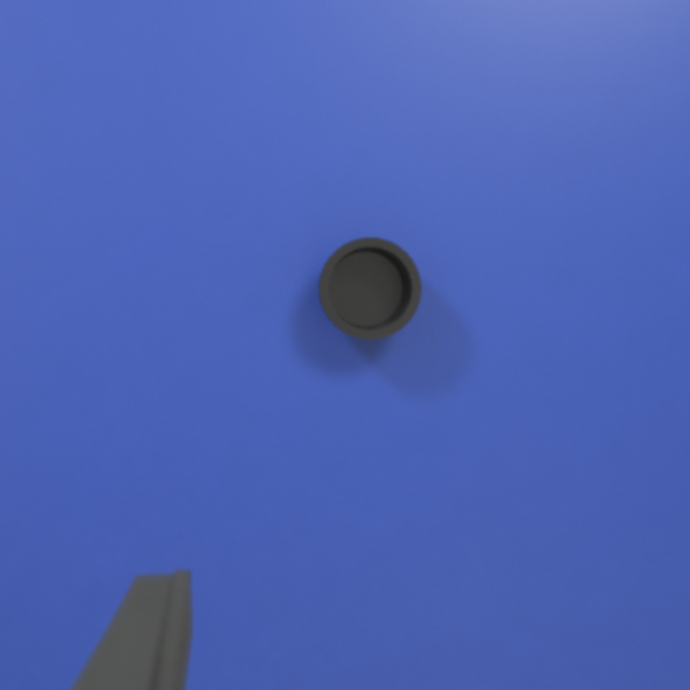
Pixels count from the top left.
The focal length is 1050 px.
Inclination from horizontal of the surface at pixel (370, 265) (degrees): 0 deg
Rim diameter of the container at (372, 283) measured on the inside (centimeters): 3.5 cm
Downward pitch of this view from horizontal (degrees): 83 deg
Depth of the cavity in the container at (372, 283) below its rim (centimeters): 1.7 cm
